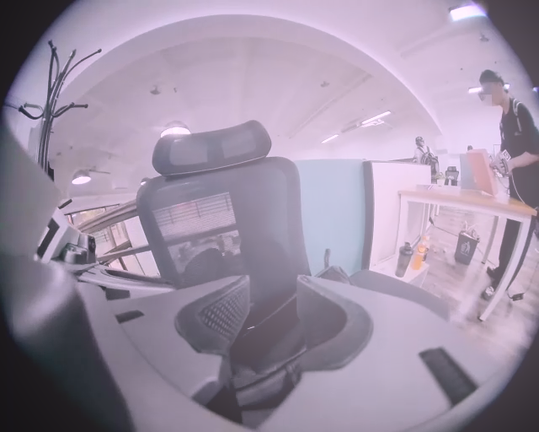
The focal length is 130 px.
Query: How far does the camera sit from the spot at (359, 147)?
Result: 440.1 centimetres or so.
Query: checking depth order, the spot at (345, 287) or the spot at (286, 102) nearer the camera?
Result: The spot at (345, 287) is closer to the camera.
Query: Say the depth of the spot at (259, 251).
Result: It's about 35.9 centimetres away.
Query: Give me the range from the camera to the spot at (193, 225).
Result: Maybe 32.2 centimetres.
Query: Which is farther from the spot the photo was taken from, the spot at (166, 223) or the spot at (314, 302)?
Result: The farther one is the spot at (166, 223).
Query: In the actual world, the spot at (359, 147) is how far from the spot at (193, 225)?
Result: Roughly 627.1 centimetres in a straight line.
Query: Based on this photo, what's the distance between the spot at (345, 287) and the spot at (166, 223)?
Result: Straight line: 41.9 centimetres.
